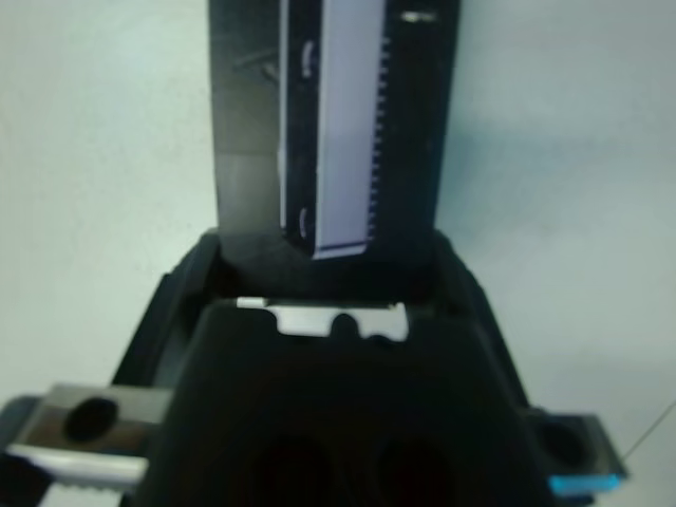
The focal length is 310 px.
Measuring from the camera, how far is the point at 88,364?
16.8 cm

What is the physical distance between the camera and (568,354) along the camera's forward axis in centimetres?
14.0

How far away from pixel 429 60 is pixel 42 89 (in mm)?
135

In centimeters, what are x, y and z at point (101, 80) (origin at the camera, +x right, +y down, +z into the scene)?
(-7.8, -6.2, 11.0)

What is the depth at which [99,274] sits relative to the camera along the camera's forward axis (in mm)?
143

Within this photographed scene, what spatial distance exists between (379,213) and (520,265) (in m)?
0.07

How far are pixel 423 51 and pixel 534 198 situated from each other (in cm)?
7.1

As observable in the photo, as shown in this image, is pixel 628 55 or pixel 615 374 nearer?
pixel 628 55

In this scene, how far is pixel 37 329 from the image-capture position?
0.527 ft

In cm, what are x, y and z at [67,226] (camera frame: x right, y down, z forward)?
(-11.0, -1.2, 13.5)

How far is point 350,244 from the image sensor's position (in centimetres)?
9.1

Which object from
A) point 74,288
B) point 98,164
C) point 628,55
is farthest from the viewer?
point 74,288

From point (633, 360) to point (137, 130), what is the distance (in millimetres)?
233

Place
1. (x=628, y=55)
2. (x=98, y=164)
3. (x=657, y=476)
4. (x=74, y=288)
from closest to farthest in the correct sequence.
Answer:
(x=628, y=55), (x=98, y=164), (x=74, y=288), (x=657, y=476)

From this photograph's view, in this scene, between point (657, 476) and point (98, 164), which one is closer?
point (98, 164)

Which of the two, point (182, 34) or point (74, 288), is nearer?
point (182, 34)

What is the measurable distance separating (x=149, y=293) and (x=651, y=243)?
21.0 centimetres

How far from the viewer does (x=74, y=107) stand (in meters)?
0.11

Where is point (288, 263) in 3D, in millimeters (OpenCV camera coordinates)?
(-9, 3, 93)

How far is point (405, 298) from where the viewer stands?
0.311ft

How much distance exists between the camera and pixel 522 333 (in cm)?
13.7

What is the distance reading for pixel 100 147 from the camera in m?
0.12

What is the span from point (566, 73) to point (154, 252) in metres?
0.17
